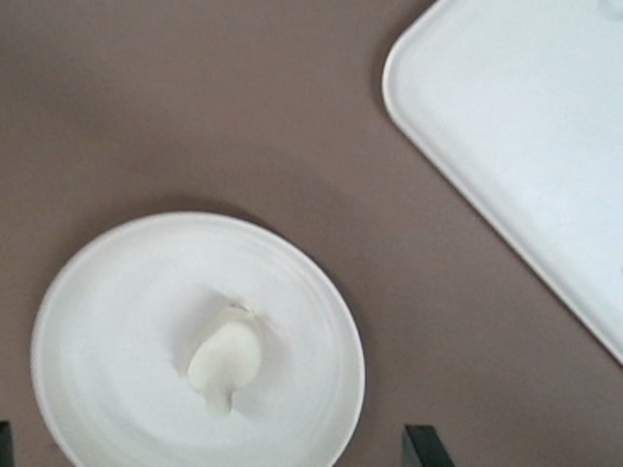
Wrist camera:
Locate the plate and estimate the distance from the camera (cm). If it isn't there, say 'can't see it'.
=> (109,464), 42.1 cm
